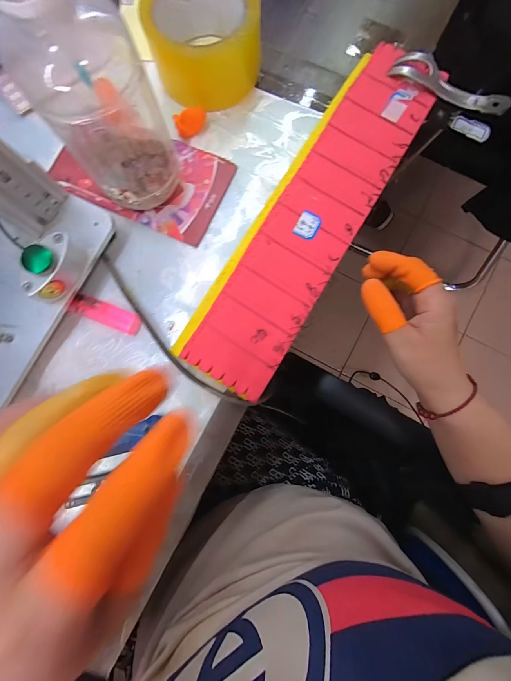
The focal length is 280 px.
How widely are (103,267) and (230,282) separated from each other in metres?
0.126

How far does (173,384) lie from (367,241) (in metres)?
0.812

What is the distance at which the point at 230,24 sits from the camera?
0.818 feet

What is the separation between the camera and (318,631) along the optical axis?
163 mm

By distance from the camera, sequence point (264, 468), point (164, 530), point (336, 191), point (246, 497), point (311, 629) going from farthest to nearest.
point (264, 468), point (246, 497), point (336, 191), point (311, 629), point (164, 530)

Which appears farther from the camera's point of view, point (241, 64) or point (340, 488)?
point (340, 488)

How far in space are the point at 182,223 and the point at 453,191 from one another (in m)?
0.989

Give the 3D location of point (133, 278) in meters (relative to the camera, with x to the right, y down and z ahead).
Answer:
(-0.114, -0.059, 0.262)

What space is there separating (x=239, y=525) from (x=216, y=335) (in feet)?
0.676

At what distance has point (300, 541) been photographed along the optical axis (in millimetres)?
266

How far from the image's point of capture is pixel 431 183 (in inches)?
34.97

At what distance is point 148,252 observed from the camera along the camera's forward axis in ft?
0.875

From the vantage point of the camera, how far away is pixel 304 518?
0.286 m

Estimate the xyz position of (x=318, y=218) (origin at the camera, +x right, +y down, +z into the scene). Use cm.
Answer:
(5.4, -10.5, 24.1)

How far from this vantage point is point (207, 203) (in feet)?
0.888

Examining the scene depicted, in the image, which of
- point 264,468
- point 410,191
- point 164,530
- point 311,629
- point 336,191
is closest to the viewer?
point 164,530

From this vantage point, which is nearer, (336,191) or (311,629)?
(311,629)

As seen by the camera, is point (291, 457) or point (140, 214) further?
point (291, 457)

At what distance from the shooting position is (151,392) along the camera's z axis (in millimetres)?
104

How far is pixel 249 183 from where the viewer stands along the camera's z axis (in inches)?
10.77

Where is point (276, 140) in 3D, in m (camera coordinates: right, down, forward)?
(0.021, -0.199, 0.278)

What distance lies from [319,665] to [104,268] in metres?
0.320

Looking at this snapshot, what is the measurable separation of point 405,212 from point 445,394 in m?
0.963
